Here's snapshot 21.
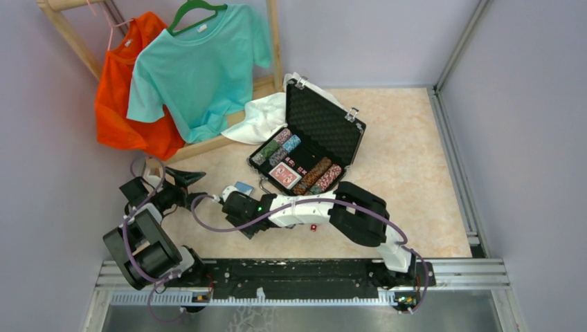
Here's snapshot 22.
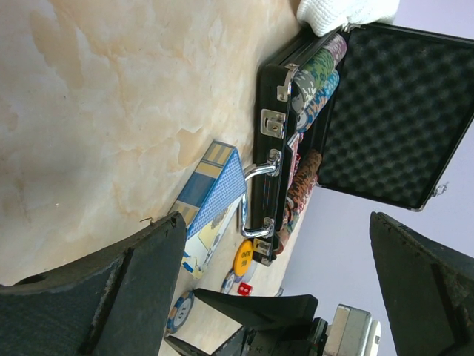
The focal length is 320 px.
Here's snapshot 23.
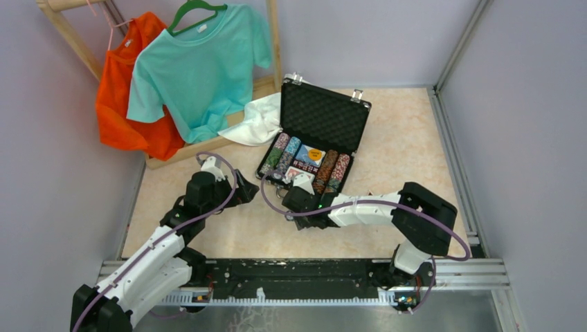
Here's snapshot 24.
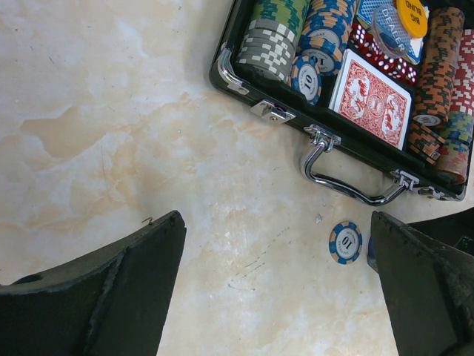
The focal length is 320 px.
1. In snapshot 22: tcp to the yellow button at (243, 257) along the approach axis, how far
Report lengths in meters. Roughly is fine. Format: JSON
{"answer_m": 0.11}
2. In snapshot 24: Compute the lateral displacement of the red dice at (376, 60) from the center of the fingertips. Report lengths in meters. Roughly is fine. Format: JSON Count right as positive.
{"right_m": 0.09}
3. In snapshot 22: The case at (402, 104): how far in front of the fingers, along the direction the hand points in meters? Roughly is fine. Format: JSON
{"answer_m": 0.32}
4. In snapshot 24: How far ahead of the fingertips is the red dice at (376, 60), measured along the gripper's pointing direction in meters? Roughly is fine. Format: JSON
{"answer_m": 0.20}
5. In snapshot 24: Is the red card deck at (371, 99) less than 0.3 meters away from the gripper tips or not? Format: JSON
{"answer": true}
